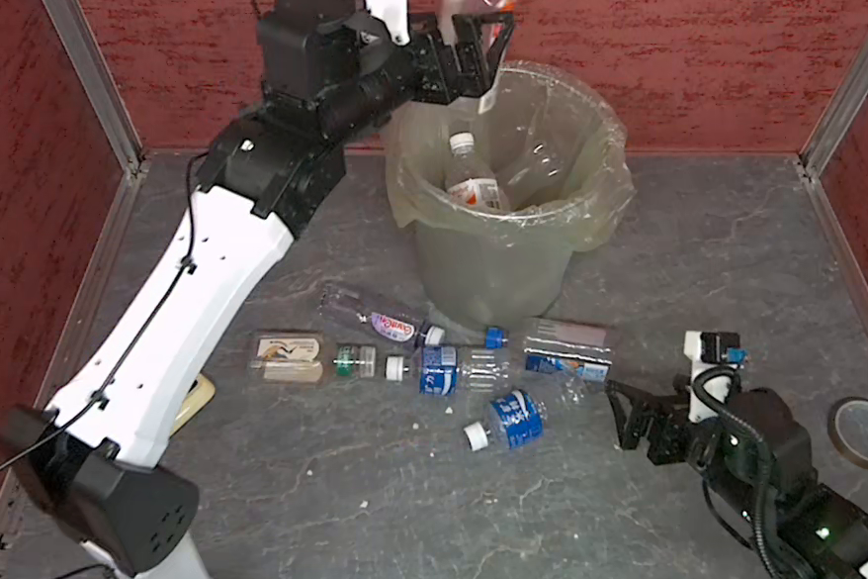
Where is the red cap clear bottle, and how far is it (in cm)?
(534, 163), 97.2 cm
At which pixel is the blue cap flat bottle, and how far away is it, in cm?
(582, 348), 99.6 cm
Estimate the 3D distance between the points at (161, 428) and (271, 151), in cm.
19.6
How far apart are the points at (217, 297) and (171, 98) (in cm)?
82.3
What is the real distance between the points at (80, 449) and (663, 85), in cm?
96.7
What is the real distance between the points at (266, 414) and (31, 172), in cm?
46.7
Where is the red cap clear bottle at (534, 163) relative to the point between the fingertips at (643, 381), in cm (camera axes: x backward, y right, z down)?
-14.4, -10.7, -26.3
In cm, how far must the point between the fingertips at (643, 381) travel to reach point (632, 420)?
10.2
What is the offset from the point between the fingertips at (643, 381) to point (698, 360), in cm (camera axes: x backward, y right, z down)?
10.0, 2.8, -4.3
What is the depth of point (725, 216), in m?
1.16
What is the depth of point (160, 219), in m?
1.17
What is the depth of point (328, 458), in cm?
90.8
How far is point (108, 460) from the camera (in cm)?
42.2
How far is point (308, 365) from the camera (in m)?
0.93
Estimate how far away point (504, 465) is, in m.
0.90
